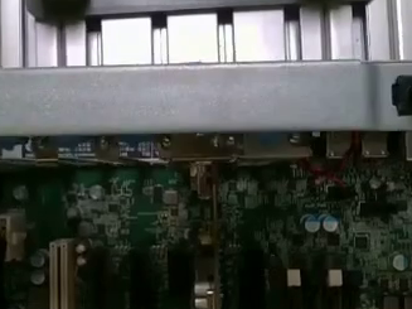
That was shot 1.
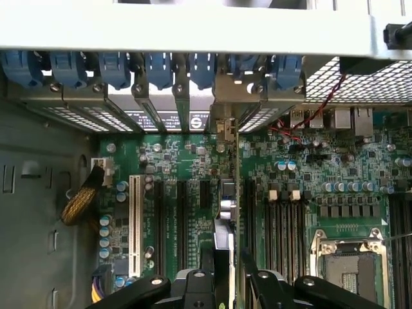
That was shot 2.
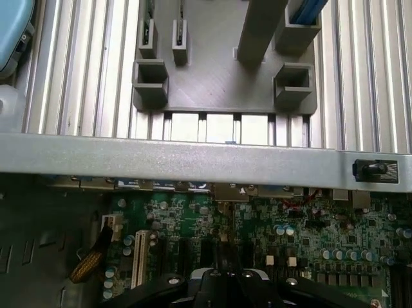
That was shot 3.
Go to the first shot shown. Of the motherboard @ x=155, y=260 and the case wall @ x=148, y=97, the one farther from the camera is the motherboard.
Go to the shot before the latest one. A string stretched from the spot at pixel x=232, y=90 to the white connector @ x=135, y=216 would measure 14.3cm.
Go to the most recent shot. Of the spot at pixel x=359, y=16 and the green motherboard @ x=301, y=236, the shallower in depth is the green motherboard @ x=301, y=236.
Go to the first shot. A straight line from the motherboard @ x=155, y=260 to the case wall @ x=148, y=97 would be 16.5cm long.
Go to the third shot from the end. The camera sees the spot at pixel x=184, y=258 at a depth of 26.6cm.
